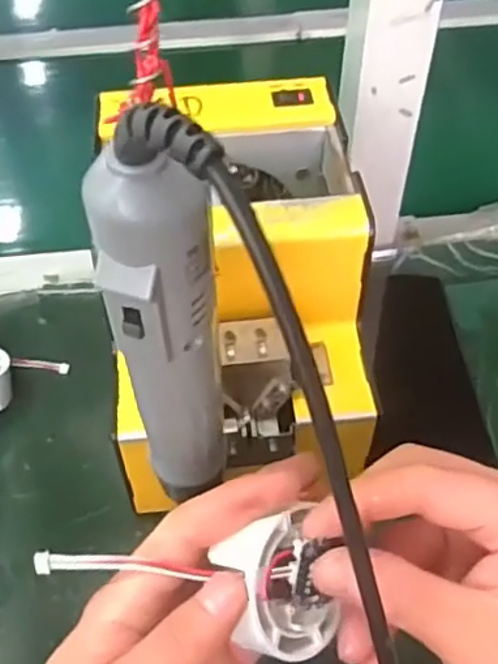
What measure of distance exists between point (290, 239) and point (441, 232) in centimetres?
24.2

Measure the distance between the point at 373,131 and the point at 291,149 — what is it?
0.251 feet

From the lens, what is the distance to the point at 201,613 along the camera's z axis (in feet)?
0.768

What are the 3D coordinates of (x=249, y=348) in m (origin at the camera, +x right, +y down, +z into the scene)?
(0.000, 0.008, 0.341)

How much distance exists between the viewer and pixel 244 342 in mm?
343

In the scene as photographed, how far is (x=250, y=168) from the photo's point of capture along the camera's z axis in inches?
15.95

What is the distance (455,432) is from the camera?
1.815 ft

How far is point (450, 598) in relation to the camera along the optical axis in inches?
9.48

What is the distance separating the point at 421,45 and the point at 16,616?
369mm

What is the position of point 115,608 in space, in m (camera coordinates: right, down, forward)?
(-0.045, 0.093, 0.245)

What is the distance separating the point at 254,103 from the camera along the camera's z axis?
393 millimetres

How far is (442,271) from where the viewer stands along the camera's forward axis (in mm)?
509

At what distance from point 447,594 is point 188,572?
0.086 metres

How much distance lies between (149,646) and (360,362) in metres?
0.180

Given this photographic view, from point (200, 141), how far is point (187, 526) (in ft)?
0.459

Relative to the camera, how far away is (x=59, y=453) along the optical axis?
42.0 centimetres

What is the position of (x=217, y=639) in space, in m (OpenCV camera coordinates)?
(-0.010, 0.097, 0.230)

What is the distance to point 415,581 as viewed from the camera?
243 millimetres
